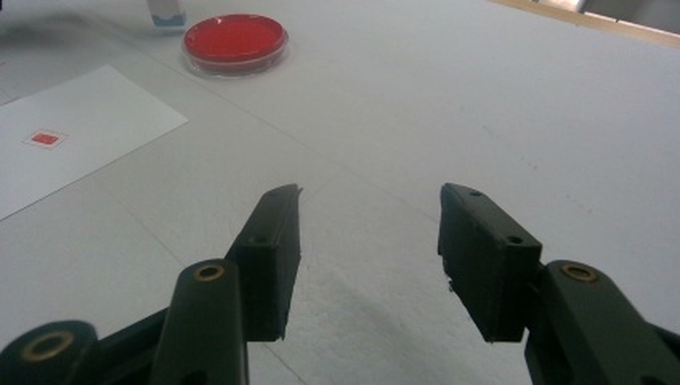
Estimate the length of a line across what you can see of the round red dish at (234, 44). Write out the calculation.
Actual span ≈ 7.3 cm
Edge pixels: (185, 44), (284, 44)
Span in pixels = 284 - 185 = 99 px
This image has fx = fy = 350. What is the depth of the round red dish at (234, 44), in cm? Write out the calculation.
Distance from the camera = focal length · actual span / span in pixels = 350 · 7.3 / 99 = 25.8 cm
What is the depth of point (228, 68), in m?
0.246
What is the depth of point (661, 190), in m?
0.185
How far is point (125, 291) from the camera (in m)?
0.140
